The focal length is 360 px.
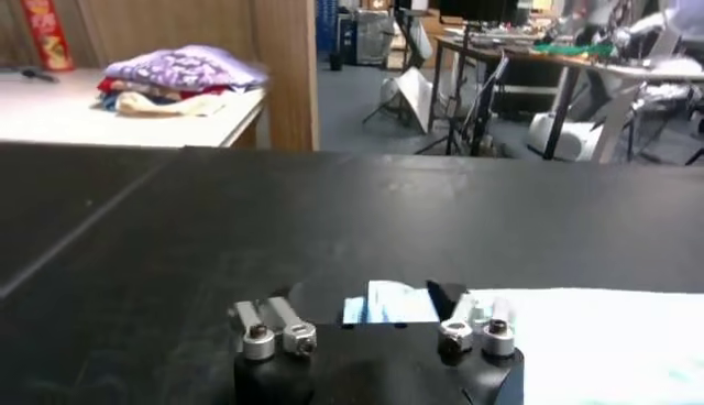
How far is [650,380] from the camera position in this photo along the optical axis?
0.211 metres

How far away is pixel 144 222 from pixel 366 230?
0.702 feet

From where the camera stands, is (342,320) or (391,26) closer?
(342,320)

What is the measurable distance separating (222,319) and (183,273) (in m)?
0.065

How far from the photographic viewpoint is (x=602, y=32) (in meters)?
2.239

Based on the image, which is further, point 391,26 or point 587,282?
point 391,26

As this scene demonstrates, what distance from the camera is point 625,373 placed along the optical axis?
0.214 metres

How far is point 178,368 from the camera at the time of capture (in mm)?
213

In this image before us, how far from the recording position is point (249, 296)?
0.267m

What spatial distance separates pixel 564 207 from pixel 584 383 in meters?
0.246

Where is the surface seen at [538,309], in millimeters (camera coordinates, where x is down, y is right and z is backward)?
(77, 136, -263)

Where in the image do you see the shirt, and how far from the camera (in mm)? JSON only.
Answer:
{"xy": [594, 335], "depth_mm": 239}

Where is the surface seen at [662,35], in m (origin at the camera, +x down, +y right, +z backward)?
(-0.639, 1.178, -1.364)

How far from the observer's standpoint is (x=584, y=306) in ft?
0.855

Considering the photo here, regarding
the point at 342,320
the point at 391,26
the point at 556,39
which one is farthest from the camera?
the point at 391,26

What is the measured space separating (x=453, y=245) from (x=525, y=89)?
379.9 centimetres

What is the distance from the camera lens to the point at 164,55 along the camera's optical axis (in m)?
0.720

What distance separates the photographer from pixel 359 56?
596.7 cm
